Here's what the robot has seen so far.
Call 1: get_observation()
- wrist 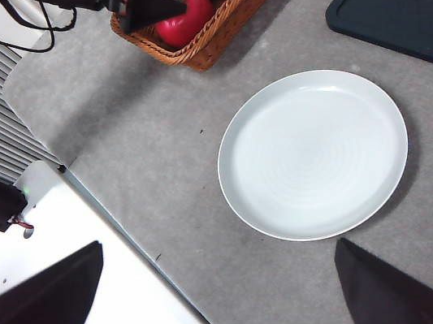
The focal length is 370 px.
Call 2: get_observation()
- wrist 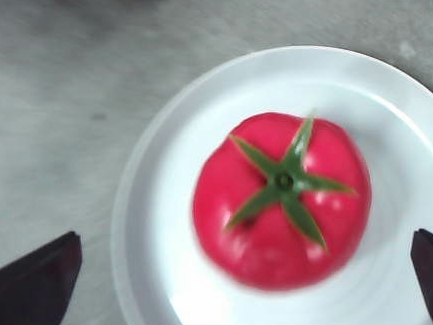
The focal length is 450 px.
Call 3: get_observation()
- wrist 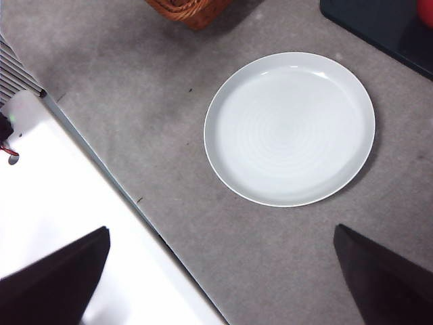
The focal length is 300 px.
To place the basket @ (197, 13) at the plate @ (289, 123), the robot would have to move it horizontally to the right in the image.
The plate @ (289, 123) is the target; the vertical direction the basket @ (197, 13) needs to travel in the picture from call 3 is down.
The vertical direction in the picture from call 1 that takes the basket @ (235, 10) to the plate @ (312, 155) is down.
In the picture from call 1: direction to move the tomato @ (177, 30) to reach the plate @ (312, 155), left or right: right
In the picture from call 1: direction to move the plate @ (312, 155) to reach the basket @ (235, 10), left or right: left
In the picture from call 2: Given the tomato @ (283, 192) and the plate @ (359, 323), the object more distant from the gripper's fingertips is the plate.
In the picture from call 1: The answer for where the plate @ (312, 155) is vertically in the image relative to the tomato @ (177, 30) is down.
